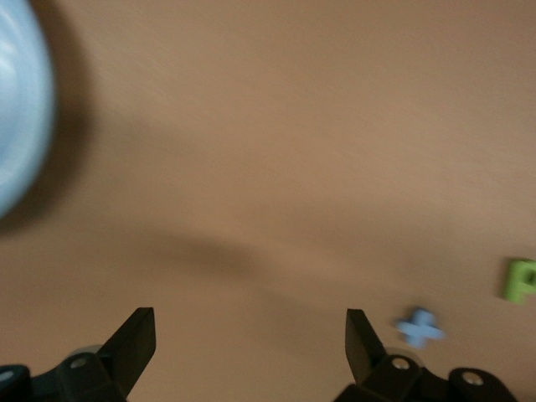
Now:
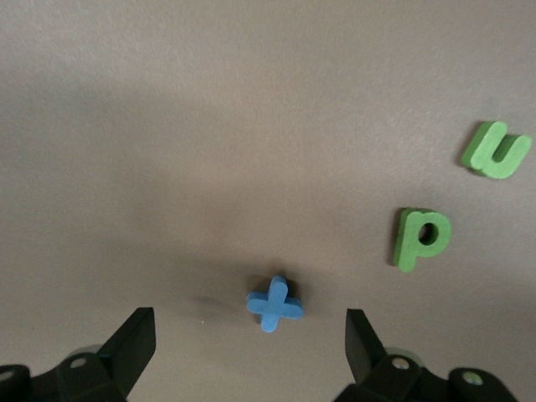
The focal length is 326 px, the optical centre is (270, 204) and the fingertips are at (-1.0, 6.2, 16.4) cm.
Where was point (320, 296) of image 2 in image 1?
[449, 322]
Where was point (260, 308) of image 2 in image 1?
[408, 330]
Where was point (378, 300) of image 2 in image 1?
[492, 324]
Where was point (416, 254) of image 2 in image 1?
[525, 291]
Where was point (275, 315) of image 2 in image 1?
[423, 335]
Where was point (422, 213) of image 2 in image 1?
[528, 262]
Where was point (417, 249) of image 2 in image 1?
[525, 288]
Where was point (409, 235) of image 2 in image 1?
[518, 278]
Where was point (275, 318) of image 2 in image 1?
[423, 338]
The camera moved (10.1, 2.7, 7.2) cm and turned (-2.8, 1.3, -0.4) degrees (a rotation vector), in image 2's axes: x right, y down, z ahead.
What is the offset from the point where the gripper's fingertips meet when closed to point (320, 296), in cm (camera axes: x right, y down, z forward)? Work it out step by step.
In image 1: (449, 322)
Lens distortion: small
Without the rotation = (449, 322) rotated by (2.8, -1.3, 0.4) degrees = (436, 304)
Parallax in x = 436 - 320 = 116 px
Pixels from centre = 436 - 270 = 166 px
Depth = (focal length × move right - pixels from centre × move ahead) / parallax = (326 × 10.1 - 166 × 7.2) / 116 = (3292.6 - 1195.2) / 116 = 2097.4 / 116 = 18.1 cm
Right of the camera = (x - centre x) × depth / focal length = (320 - 270) × 18.1 / 326 = 2.8 cm
Down from the camera = (y - centre y) × depth / focal length = (296 - 204) × 18.1 / 326 = 5.1 cm
Offset = (right, down, depth) - fingertips = (2.8, 5.1, 18.1) - (-1.0, 6.2, 16.4) = (3.8, -1.1, 1.7) cm
Between the fingers? no
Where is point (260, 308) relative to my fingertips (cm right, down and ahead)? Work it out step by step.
In image 1: (408, 330)
Lens distortion: small
Without the rotation = (408, 330) rotated by (2.8, -1.3, 0.4) degrees = (396, 312)
Parallax in x = 396 - 260 = 136 px
Pixels from centre = 396 - 270 = 126 px
Depth = (focal length × move right - pixels from centre × move ahead) / parallax = (326 × 10.1 - 126 × 7.2) / 136 = (3292.6 - 907.2) / 136 = 2385.4 / 136 = 17.5 cm
Right of the camera = (x - centre x) × depth / focal length = (260 - 270) × 17.5 / 326 = -0.5 cm
Down from the camera = (y - centre y) × depth / focal length = (308 - 204) × 17.5 / 326 = 5.6 cm
Offset = (right, down, depth) - fingertips = (-0.5, 5.6, 17.5) - (-1.0, 6.2, 16.4) = (0.5, -0.6, 1.1) cm
Between the fingers? maybe
